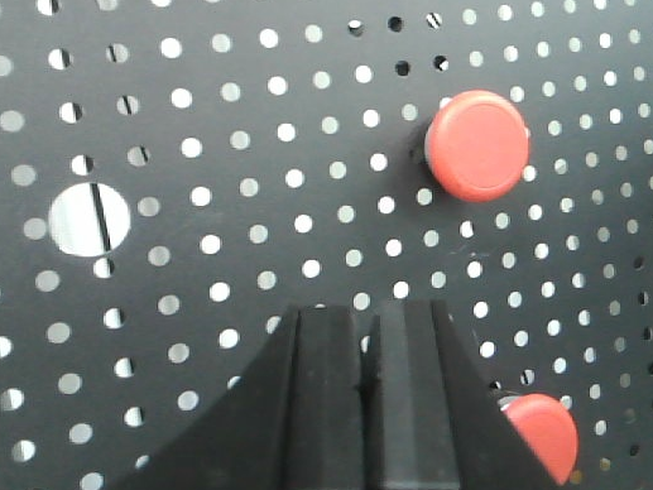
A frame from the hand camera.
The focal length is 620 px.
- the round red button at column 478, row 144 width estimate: 0.038 metres
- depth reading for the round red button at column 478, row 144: 0.217 metres
